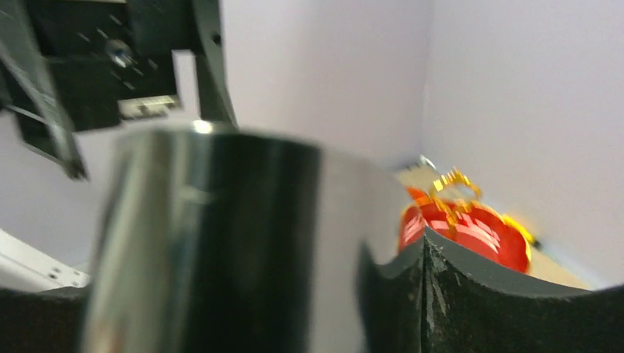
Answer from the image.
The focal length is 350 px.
The distance from the camera to the surface at [512, 238] is 361 mm.
distance from the surface at [420, 76] to the surface at [560, 237] is roughly 477 mm
The camera is separated from the surface at [477, 232] by 371 mm.
The distance from the camera to the surface at [196, 39] is 246 mm.
